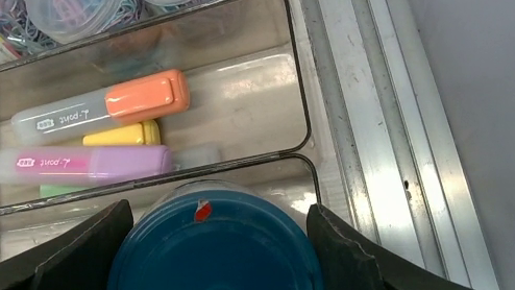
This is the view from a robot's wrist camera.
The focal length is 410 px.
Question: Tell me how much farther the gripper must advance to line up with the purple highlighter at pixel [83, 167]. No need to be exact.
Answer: around 0.06 meters

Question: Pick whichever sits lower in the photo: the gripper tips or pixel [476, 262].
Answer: pixel [476, 262]

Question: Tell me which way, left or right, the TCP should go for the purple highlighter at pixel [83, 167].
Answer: left

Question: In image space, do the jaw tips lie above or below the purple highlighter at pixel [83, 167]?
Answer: below

